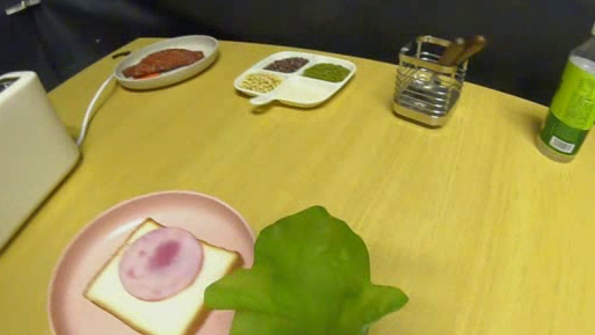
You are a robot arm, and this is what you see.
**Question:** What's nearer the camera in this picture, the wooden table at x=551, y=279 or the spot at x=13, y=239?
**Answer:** the wooden table at x=551, y=279

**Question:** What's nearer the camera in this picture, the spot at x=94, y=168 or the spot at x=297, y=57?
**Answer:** the spot at x=94, y=168

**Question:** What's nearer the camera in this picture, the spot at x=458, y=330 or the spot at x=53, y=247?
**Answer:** the spot at x=458, y=330

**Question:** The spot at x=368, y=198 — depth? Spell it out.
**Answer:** thirty-seven centimetres

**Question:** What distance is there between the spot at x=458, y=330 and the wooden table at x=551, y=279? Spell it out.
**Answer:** eleven centimetres

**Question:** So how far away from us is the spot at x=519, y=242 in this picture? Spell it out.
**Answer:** thirty-one centimetres

